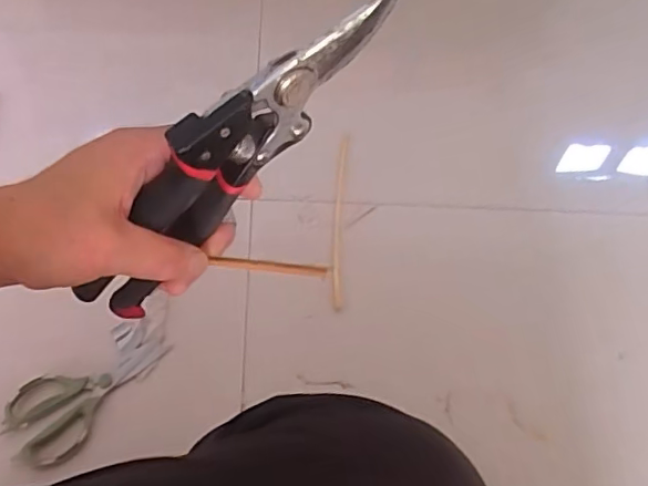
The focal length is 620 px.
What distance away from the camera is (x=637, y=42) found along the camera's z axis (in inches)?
96.43

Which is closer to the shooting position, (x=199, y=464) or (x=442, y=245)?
(x=199, y=464)

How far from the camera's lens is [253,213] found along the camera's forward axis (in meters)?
0.943

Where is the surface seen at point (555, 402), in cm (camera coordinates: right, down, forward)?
(26.3, 18.1, 81.8)

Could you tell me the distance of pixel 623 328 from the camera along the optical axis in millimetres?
868

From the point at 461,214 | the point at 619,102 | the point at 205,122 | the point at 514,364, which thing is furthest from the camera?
the point at 619,102

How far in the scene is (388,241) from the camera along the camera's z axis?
0.910 m

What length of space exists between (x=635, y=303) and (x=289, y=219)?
45.9 centimetres

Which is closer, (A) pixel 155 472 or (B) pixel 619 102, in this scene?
(A) pixel 155 472

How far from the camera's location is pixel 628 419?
813 mm

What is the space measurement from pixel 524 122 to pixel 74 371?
2382mm

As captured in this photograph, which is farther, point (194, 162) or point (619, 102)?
point (619, 102)

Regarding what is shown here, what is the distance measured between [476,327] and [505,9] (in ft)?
6.289

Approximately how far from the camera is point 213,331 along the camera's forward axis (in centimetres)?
82.3

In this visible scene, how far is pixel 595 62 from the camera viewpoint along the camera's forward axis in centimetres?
251.7

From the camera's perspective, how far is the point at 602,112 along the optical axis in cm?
264.2

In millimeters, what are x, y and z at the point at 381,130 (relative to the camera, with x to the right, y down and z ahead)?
(174, -376, 2034)

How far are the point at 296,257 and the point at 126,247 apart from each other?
2.152ft

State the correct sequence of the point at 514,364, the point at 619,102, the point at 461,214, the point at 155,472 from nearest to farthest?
the point at 155,472 < the point at 514,364 < the point at 461,214 < the point at 619,102

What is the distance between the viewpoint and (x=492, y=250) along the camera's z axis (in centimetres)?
89.7

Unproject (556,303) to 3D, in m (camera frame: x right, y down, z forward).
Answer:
(0.288, 0.071, 0.872)

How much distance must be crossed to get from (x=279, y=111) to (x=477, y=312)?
643 millimetres

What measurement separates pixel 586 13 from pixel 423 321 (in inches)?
78.28
